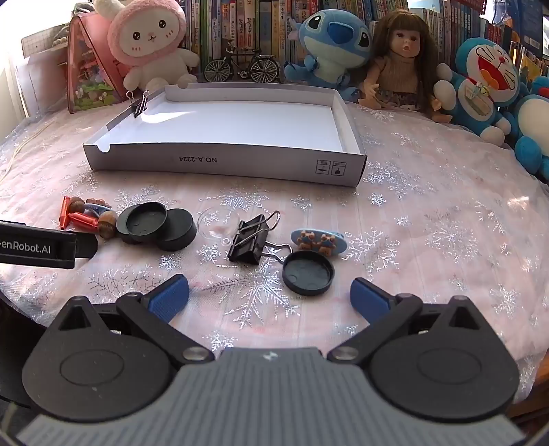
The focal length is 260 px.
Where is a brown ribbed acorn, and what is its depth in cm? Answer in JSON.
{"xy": [107, 219], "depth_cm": 17.2}
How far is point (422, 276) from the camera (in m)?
0.160
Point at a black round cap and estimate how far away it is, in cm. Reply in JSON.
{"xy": [178, 234], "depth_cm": 16.7}
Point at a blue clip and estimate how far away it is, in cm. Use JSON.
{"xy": [328, 243], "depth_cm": 16.9}
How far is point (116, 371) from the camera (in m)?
0.043
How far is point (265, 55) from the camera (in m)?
0.545
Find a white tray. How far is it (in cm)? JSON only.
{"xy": [261, 130], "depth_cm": 30.9}
